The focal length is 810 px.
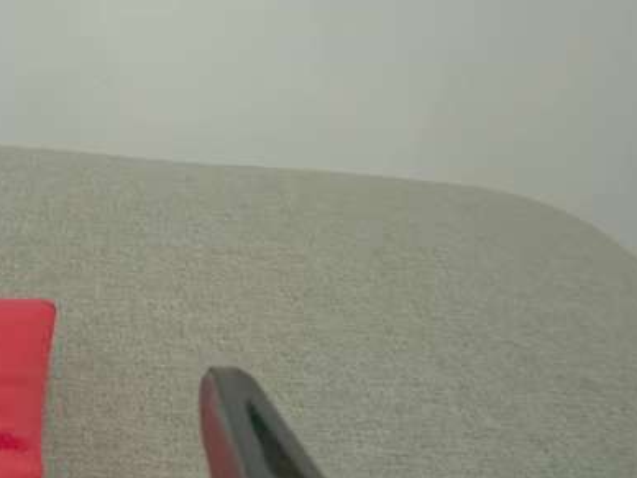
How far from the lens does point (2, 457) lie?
0.178m

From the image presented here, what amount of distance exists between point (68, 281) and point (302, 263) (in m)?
0.112

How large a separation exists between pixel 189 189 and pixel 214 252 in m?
0.081

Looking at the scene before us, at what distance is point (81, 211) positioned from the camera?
1.224ft

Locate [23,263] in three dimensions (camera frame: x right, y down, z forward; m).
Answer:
(-0.116, 0.007, 0.313)

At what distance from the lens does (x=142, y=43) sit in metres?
0.610

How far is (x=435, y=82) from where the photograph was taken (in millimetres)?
680

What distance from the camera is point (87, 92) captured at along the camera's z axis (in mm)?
614

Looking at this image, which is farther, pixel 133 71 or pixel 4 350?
pixel 133 71

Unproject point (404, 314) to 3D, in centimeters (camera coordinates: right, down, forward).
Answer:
(3.4, 3.2, 35.5)

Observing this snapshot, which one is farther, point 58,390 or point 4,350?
point 58,390

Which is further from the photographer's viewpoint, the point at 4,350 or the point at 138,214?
the point at 138,214

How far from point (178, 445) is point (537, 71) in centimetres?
52.6

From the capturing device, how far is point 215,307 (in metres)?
0.319

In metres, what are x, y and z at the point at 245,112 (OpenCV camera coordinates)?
(-0.057, -0.096, 0.651)

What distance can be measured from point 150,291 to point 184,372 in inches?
2.03

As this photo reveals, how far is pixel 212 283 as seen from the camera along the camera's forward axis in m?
0.336

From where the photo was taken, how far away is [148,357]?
0.909 ft

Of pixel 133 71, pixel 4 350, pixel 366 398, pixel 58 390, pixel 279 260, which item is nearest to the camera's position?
pixel 4 350

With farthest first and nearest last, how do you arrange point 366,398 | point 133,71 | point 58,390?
point 133,71, point 366,398, point 58,390

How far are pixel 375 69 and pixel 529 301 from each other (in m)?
0.307

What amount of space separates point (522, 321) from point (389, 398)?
104 millimetres

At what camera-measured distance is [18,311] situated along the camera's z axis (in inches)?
9.24
